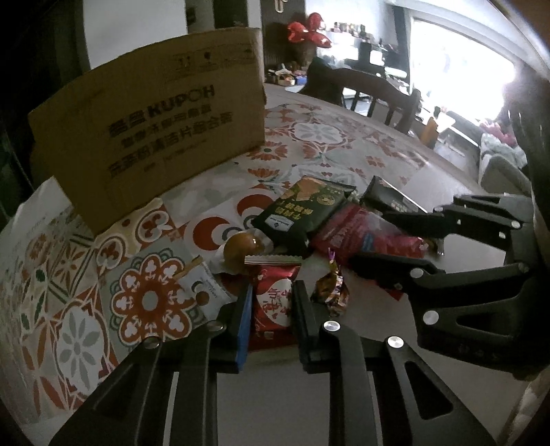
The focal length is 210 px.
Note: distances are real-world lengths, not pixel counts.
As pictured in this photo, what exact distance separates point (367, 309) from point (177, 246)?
14.7cm

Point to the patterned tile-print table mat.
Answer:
(79, 309)

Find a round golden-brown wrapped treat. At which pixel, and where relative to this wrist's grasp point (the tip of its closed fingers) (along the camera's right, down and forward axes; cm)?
(239, 249), offset (-2.1, -2.4, 0.7)

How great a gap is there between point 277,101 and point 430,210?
36.5 centimetres

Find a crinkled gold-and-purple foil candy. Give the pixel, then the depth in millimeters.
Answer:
(332, 293), 109 millimeters

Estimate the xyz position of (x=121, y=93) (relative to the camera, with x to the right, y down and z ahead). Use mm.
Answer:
(-118, -110, 106)

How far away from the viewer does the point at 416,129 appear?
130.3 centimetres

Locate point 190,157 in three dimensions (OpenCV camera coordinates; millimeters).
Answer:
(-84, -77, 195)

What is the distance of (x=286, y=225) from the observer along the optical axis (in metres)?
0.148

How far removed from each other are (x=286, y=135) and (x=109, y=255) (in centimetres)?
25.8

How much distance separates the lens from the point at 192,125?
0.171m

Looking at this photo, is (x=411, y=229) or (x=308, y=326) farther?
(x=411, y=229)

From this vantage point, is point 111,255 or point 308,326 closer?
point 308,326

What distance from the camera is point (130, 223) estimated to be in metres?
0.177

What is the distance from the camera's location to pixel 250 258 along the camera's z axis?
12.7 centimetres

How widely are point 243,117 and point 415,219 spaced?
191 millimetres

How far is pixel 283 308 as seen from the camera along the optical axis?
0.105 meters

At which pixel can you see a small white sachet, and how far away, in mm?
(203, 292), 123 mm

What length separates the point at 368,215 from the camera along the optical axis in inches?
5.68

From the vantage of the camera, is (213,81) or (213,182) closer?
(213,81)

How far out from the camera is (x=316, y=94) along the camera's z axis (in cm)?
54.8
